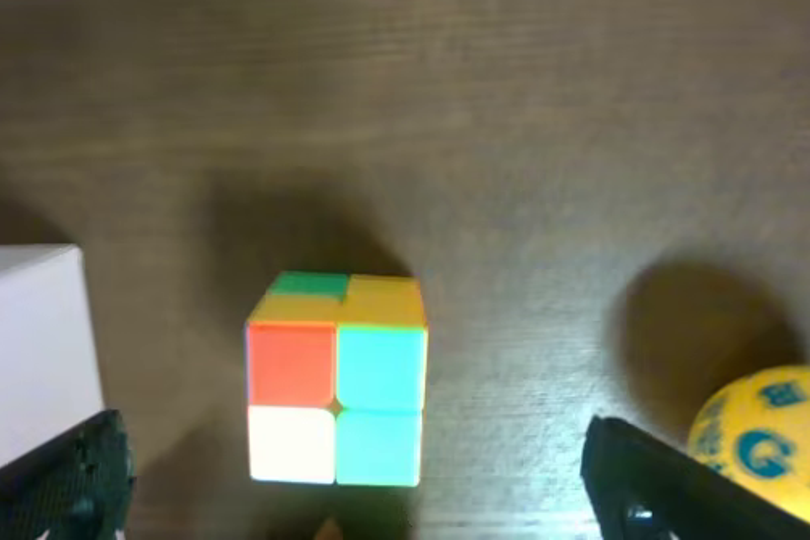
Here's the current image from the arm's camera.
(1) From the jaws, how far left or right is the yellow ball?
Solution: Right 122 mm.
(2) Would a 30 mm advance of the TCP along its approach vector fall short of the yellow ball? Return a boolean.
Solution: True
